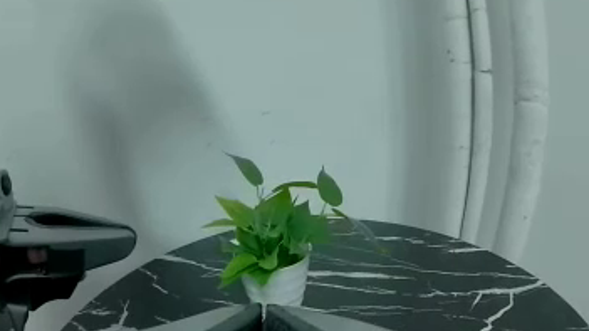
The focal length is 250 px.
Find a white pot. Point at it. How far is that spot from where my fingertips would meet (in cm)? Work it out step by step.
Where the fingertips would meet: at (250, 305), depth ≈ 10.7 cm
White pot: at (287, 284), depth ≈ 31.4 cm
Forward = object depth - fingertip depth = 31.4 - 10.7 = 20.7 cm
Right of the fingertips ≈ 3.4 cm
Down from the fingertips ≈ 7.5 cm
Straight-line distance = √(forward² + right² + down²) = √(20.7² + 3.4² + 7.5²) = 22.3 cm
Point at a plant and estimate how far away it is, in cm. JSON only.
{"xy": [276, 232], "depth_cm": 31.3}
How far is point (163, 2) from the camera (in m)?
0.470
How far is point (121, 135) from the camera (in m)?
0.490
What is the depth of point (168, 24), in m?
0.488
